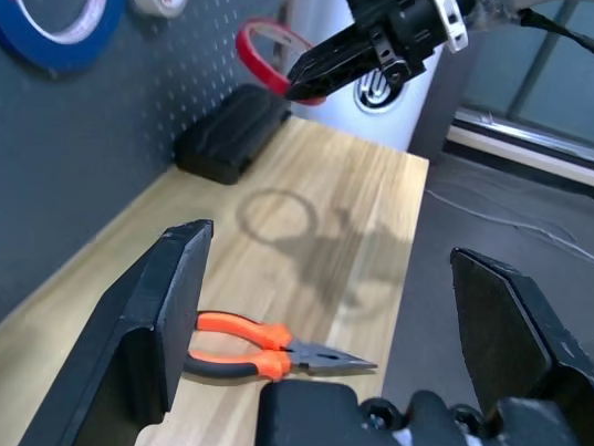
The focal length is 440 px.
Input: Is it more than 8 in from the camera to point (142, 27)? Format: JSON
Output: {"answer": true}
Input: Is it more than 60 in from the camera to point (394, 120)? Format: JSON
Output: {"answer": false}
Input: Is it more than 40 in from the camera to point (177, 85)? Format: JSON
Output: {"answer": false}
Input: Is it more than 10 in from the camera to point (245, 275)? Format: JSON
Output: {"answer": true}
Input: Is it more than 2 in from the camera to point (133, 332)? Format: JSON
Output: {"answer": true}
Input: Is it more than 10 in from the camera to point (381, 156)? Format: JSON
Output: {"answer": true}
